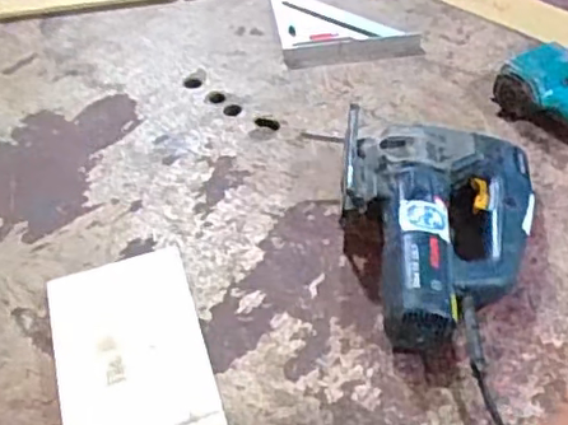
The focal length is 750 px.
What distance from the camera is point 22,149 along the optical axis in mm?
867

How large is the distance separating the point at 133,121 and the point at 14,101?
0.507 feet

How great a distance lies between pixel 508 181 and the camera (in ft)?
2.423

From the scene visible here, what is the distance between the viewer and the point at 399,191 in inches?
28.16

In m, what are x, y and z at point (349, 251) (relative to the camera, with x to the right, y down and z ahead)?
(0.066, 0.038, 0.753)

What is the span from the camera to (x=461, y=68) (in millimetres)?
920

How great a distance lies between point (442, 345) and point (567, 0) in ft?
1.898

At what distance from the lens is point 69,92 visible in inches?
36.44

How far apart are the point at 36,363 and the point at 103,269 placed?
0.103 meters

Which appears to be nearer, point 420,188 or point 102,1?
point 420,188

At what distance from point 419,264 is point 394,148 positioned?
141 mm

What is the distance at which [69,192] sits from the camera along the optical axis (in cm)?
81.6

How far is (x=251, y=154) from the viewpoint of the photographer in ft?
2.785

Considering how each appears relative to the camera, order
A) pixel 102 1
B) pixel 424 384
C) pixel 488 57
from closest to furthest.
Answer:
pixel 424 384, pixel 488 57, pixel 102 1

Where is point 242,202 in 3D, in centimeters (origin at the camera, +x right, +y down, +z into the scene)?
(-4.4, -1.1, 80.3)

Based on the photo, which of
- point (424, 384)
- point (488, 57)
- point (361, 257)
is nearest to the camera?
point (424, 384)

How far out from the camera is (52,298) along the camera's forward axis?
0.721 metres

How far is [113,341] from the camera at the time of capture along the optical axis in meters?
0.675

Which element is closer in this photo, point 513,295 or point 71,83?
point 513,295

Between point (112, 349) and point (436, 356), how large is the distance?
284mm

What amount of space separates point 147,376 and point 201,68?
1.449ft

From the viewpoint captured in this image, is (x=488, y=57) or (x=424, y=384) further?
(x=488, y=57)

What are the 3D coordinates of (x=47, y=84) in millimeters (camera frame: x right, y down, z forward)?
(-296, -161, 941)
